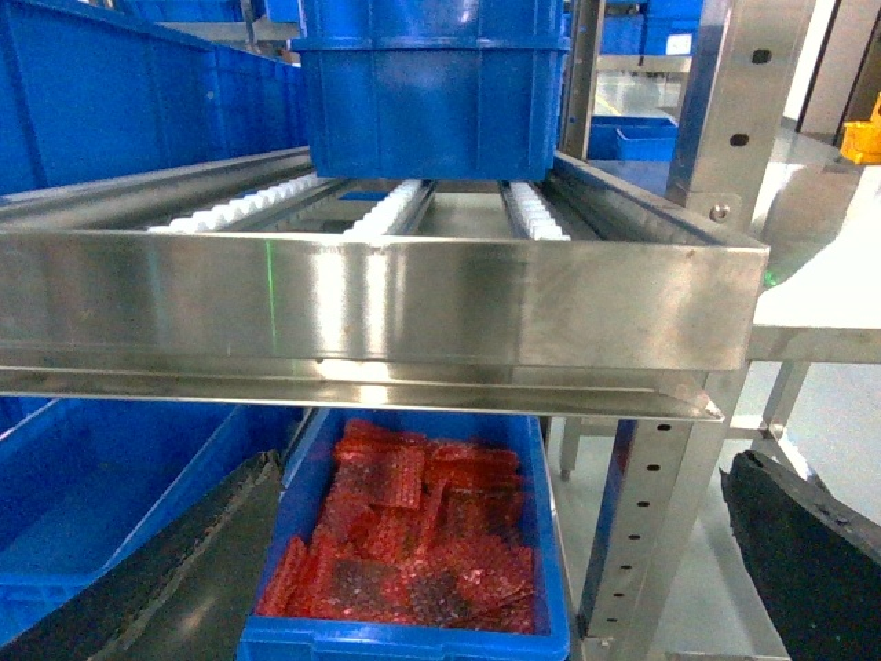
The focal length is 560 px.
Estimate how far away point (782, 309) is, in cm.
51.4
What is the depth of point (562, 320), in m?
0.284
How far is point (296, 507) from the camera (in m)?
0.735
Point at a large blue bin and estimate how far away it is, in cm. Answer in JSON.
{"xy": [427, 88], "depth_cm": 69.5}
